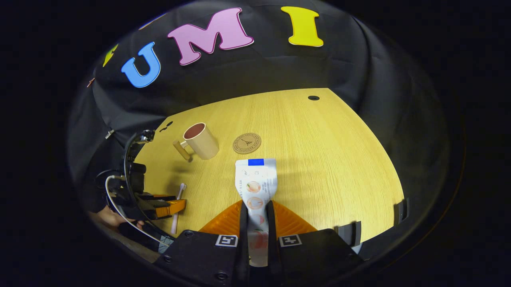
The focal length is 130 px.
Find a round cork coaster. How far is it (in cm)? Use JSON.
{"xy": [246, 143], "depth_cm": 39.3}
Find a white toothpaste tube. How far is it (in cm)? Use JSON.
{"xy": [255, 183], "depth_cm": 12.9}
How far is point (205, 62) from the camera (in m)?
0.451
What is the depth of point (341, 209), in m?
0.186
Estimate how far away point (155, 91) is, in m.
0.535
